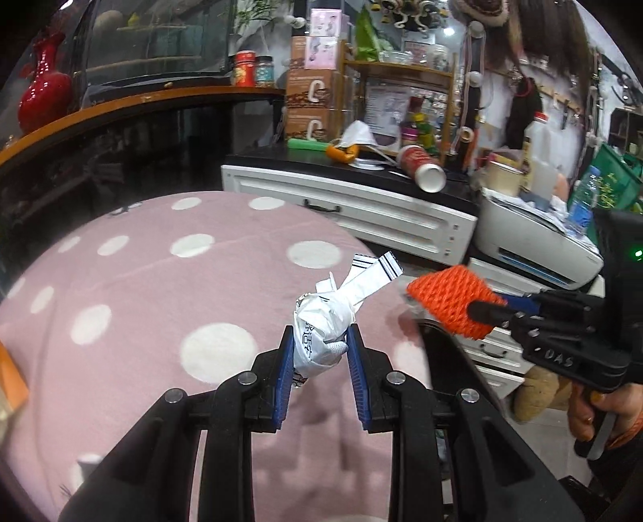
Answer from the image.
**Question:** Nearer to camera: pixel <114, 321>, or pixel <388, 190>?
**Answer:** pixel <114, 321>

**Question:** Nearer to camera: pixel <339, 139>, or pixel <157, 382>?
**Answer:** pixel <157, 382>

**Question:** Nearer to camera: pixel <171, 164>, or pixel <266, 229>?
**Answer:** pixel <266, 229>

